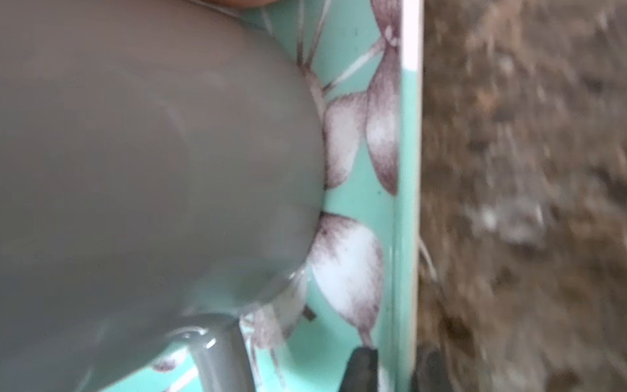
Q1. distance camera the surface at column 560, row 64
I need it in cm. Leave out the unit.
A1. 8.2

Q2. Using depth, how far is the surface at column 284, row 296 from the surface at column 450, row 159 (cm)? Leave out the unit.
A2. 5.7

Q3. What distance is the surface at column 553, row 271 from the camera at (cm)? Leave out the unit.
A3. 8.8

